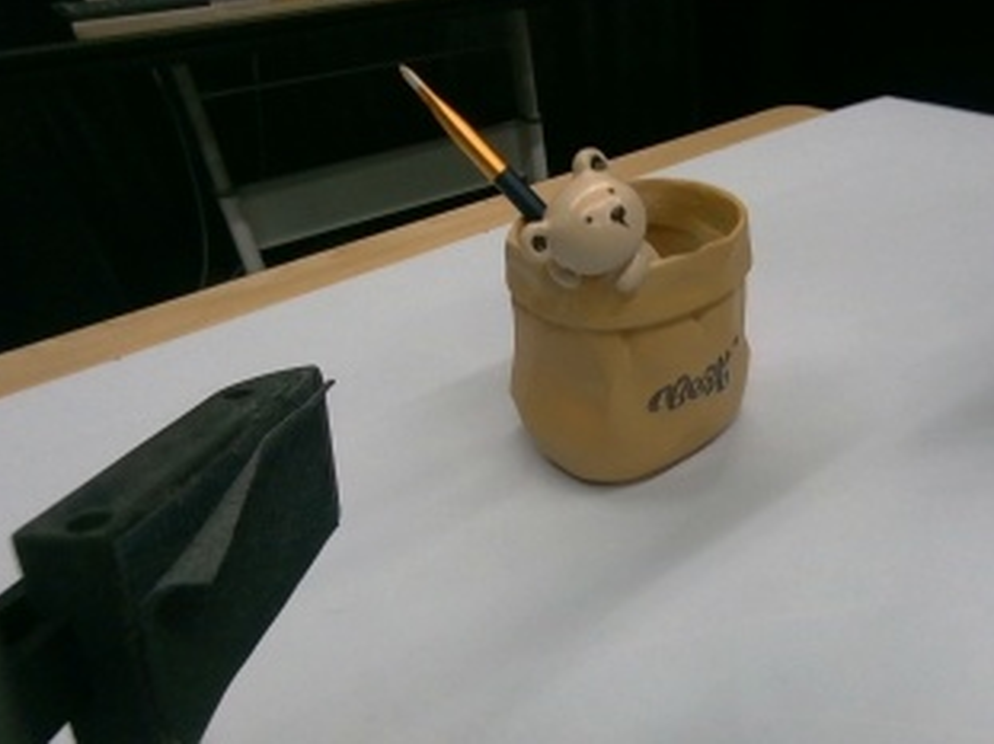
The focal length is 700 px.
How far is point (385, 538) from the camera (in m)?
0.220
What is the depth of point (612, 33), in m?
2.145
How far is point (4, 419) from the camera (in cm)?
29.2
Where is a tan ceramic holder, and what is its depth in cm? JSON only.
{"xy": [631, 359], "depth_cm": 20.4}
